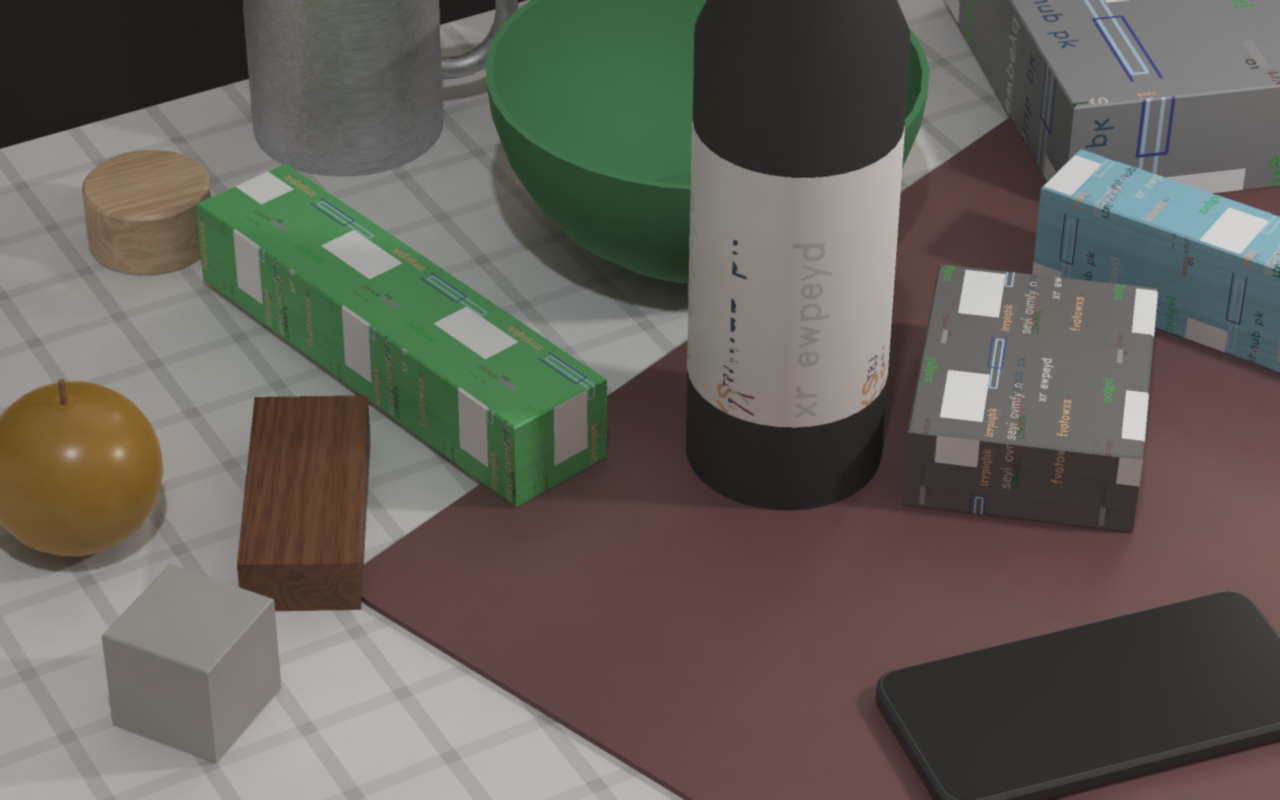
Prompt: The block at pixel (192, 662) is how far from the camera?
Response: ~3.5ft

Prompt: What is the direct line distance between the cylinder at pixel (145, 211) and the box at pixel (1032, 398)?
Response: ~1.2ft

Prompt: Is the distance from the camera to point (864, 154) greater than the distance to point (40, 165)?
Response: no

